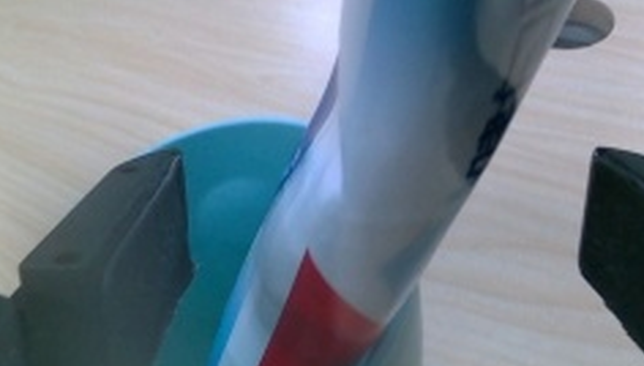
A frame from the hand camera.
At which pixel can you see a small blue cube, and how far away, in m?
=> This image doesn't seem to have a small blue cube in it.
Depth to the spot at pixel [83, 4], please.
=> 0.435 metres
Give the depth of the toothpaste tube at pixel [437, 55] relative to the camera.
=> 0.059 metres
